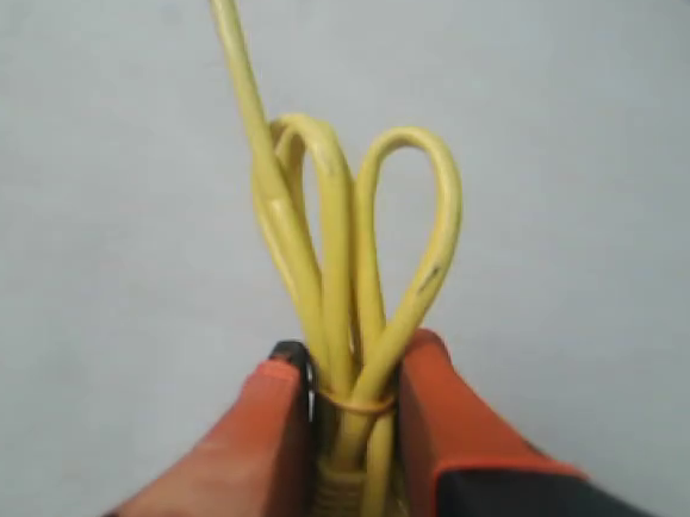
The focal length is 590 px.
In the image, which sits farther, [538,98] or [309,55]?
[538,98]

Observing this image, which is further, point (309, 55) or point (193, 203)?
point (309, 55)

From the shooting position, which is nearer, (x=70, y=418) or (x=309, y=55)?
(x=70, y=418)

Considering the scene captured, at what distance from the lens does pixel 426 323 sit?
0.341 meters

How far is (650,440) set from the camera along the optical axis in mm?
418

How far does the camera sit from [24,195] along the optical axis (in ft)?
0.796

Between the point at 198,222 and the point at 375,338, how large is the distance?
0.626 feet

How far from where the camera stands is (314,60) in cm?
34.0

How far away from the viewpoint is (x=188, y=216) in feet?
0.915

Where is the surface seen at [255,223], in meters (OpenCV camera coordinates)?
(-0.045, -0.018, 0.297)

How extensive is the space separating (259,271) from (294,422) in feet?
0.674

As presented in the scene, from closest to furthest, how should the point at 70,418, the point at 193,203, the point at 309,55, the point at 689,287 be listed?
the point at 70,418 → the point at 193,203 → the point at 309,55 → the point at 689,287

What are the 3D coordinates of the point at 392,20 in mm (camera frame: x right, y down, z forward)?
(31, -156, 379)

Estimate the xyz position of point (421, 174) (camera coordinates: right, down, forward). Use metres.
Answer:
(0.048, -0.053, 0.365)

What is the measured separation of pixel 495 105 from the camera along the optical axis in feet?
1.353

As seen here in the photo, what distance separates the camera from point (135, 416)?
0.249m

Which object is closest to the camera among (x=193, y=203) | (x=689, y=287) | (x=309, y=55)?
(x=193, y=203)

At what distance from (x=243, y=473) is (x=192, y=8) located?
289 millimetres

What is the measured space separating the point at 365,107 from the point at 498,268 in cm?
13.4

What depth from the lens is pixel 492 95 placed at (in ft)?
1.355

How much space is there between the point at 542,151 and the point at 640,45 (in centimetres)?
19.9

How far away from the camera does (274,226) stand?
11.1cm

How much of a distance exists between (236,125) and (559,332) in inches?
9.84
